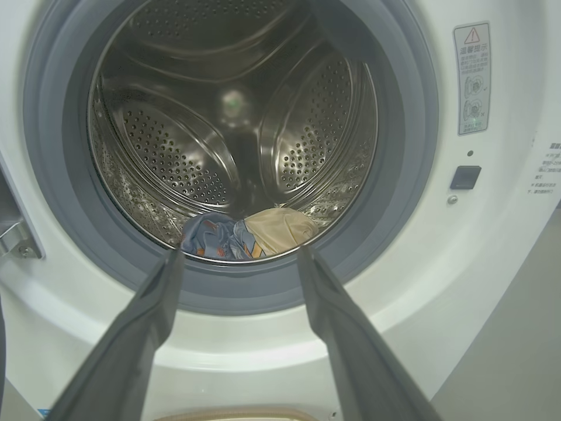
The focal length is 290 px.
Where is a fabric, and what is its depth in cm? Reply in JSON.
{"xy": [281, 227], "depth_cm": 47.9}
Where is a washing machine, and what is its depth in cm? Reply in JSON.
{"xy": [325, 144], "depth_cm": 58.5}
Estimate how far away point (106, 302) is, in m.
0.302
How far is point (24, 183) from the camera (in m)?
0.228
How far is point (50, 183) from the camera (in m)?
0.230
